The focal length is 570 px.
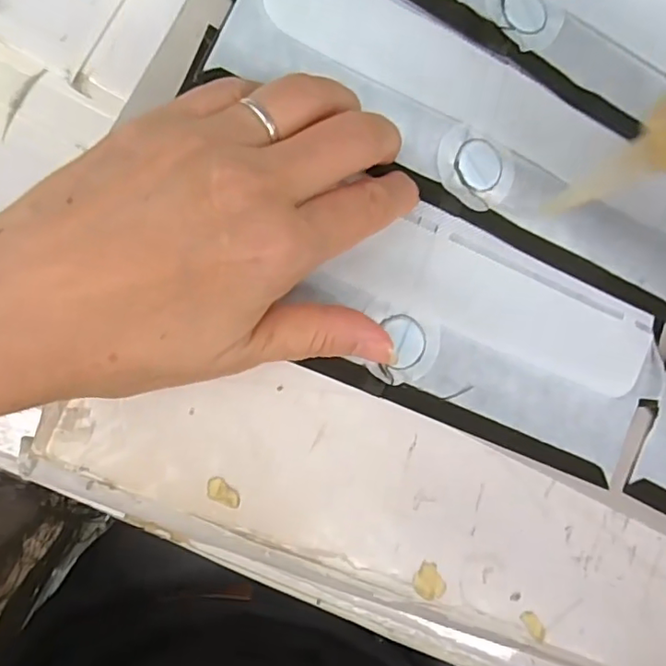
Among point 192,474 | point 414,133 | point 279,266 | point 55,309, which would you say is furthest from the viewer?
point 414,133

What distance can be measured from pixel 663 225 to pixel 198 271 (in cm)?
21.9

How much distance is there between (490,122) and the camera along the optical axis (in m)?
0.245

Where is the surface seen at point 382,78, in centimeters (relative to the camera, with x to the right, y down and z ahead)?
(2.0, -10.5, 23.6)

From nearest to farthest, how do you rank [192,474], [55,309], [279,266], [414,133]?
[55,309] → [279,266] → [192,474] → [414,133]

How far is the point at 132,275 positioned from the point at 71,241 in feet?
0.063

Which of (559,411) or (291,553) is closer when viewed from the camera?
(291,553)

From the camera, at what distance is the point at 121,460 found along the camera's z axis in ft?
0.688

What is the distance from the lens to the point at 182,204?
16.4cm

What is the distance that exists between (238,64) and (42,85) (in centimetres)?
8.3

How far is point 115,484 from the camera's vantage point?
209 mm

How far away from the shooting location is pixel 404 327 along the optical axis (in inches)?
9.29

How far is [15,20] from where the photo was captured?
231mm

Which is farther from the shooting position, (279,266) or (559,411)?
(559,411)

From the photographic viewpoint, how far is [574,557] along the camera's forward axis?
0.825 ft

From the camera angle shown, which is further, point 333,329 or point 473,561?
point 473,561

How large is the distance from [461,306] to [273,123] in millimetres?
111

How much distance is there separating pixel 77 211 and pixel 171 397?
8.1 cm

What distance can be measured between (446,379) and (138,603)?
27.8cm

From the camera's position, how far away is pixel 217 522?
21.7 centimetres

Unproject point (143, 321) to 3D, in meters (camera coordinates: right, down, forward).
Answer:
(-0.055, -0.003, 0.164)

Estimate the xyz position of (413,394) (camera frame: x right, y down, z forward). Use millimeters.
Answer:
(33, 26, 237)

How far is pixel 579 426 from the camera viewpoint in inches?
10.00
